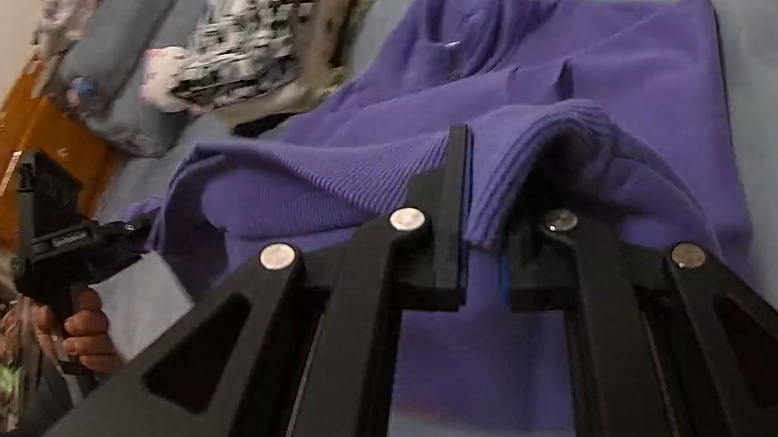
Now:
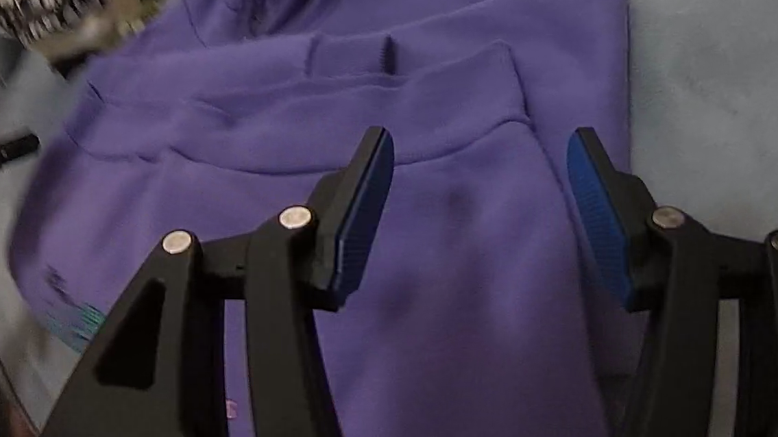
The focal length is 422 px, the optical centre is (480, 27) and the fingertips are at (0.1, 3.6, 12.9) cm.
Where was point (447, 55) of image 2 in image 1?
[608, 66]
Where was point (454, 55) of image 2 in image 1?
[611, 65]
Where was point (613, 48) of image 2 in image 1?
[709, 43]
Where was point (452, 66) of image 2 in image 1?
[610, 74]
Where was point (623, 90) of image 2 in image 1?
[718, 69]
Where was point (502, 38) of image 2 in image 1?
[640, 49]
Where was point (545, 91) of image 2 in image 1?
[670, 77]
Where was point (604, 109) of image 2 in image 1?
[708, 83]
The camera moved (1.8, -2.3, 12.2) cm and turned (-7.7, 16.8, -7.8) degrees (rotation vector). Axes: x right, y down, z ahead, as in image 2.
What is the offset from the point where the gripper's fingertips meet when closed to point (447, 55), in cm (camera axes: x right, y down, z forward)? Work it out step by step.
In image 1: (608, 66)
Lens distortion: small
Without the rotation = (608, 66) rotated by (7.7, -16.8, 7.8) degrees = (478, 16)
Parallax in y = 16 − 55 = -39 px
Pixels from centre = 16 − 27 = -11 px
Depth = (focal length × move down − pixels from centre × move ahead) ÷ parallax = (422 × (-2.3) − (-11) × 12.2) ÷ (-39) = (-970.6 − (-134.2)) ÷ (-39) = -836.4 ÷ (-39) = 21.4 cm
Right of the camera = (x − centre x) × depth ÷ focal length = (447 − 480) × 21.4 ÷ 422 = -1.7 cm
Down from the camera = (y − centre y) × depth ÷ focal length = (55 − 27) × 21.4 ÷ 422 = 1.4 cm
Offset = (right, down, depth) − fingertips = (-1.7, 1.4, 21.4) − (0.1, 3.6, 12.9) = (-1.8, -2.2, 8.5) cm
If I closed now, would that point be between the fingertips? no
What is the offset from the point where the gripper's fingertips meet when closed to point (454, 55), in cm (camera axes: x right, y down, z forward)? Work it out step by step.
In image 1: (611, 65)
Lens distortion: small
Without the rotation = (611, 65) rotated by (7.7, -16.8, 7.8) degrees = (481, 16)
Parallax in y = 16 − 55 = -39 px
Pixels from centre = 16 − 27 = -11 px
Depth = (focal length × move down − pixels from centre × move ahead) ÷ parallax = (422 × (-2.3) − (-11) × 12.2) ÷ (-39) = (-970.6 − (-134.2)) ÷ (-39) = -836.4 ÷ (-39) = 21.4 cm
Right of the camera = (x − centre x) × depth ÷ focal length = (454 − 480) × 21.4 ÷ 422 = -1.3 cm
Down from the camera = (y − centre y) × depth ÷ focal length = (55 − 27) × 21.4 ÷ 422 = 1.4 cm
Offset = (right, down, depth) − fingertips = (-1.3, 1.4, 21.4) − (0.1, 3.6, 12.9) = (-1.4, -2.2, 8.5) cm
If I closed now, would that point be between the fingertips? no
